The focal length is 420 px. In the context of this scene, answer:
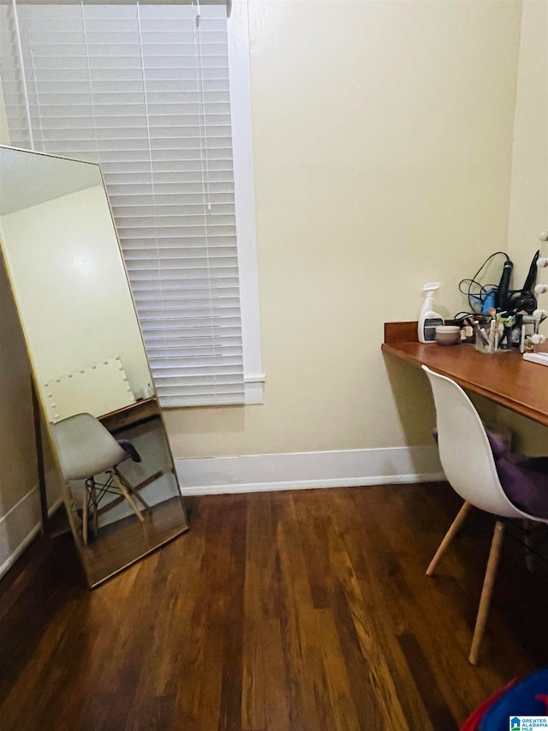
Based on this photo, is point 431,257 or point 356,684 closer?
point 356,684

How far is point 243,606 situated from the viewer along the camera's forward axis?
155cm

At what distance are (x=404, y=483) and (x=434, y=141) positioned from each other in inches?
70.1

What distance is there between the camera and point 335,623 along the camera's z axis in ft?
4.75

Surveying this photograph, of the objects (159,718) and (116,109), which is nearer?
(159,718)

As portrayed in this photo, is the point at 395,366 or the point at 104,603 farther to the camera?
the point at 395,366

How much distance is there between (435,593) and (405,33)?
7.94 feet

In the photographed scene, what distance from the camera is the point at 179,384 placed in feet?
7.22

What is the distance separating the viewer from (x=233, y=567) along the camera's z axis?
175cm

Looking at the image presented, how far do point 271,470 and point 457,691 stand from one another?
51.0 inches

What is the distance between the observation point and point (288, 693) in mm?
1221

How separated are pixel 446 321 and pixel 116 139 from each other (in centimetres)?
183

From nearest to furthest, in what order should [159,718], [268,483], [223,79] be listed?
[159,718] < [223,79] < [268,483]

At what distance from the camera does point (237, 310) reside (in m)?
2.17

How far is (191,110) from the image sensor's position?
1968 mm

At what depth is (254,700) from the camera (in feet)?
3.95

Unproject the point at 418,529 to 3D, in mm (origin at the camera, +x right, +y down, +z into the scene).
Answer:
(665, 754, 1957)

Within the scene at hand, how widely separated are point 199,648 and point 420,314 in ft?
5.63

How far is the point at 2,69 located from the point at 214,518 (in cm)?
227

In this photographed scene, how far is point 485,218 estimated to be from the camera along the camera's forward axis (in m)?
2.17

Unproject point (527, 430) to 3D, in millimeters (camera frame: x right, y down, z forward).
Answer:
(1243, 320, 2086)

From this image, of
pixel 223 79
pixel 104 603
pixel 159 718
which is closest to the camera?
pixel 159 718

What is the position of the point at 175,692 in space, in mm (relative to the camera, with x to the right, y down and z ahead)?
(-288, 951, 1238)
